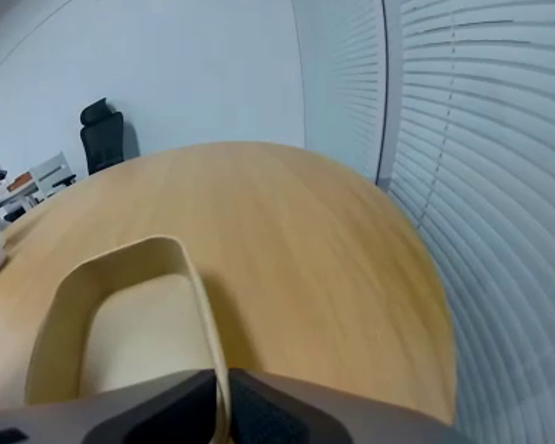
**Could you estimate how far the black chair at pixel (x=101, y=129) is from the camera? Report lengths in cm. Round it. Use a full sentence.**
The black chair at pixel (x=101, y=129) appears at a camera distance of 140 cm.

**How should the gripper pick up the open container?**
Grip one of its thin side walls gently and keep it level while lifting.

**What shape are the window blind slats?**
They are long, thin strips that look curved in this view.

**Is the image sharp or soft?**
The image is rather soft, with little fine detail.

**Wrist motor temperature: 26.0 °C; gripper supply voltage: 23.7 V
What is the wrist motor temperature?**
26.0 °C

